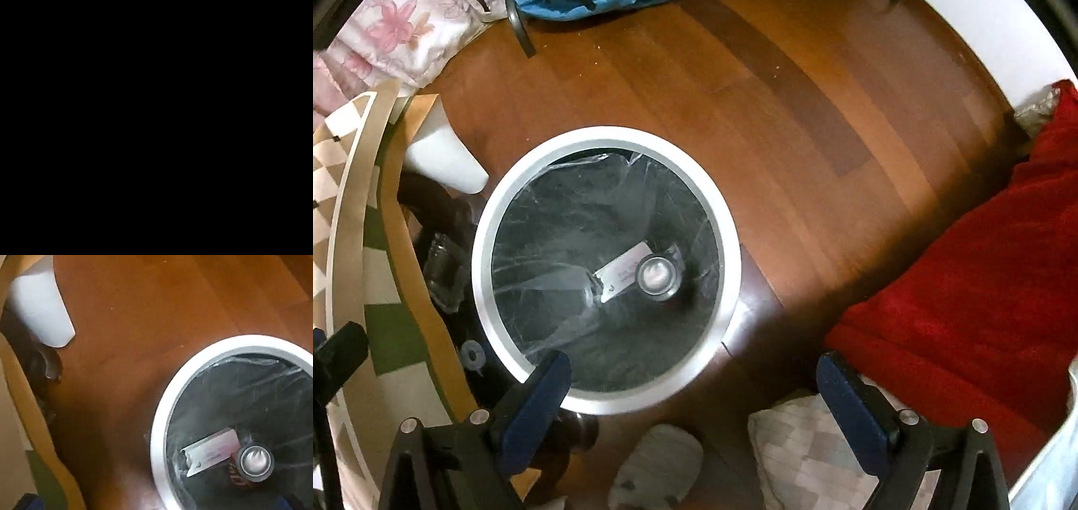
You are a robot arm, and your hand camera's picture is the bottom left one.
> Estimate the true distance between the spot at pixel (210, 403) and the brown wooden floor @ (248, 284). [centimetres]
About 39.8 centimetres
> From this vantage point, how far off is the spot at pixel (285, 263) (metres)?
About 0.690 metres
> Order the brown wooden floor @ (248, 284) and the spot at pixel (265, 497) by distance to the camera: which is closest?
The spot at pixel (265, 497)
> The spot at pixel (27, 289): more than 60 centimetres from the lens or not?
No
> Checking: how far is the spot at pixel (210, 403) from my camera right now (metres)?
About 0.419 metres
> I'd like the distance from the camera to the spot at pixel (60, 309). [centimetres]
About 49.1 centimetres
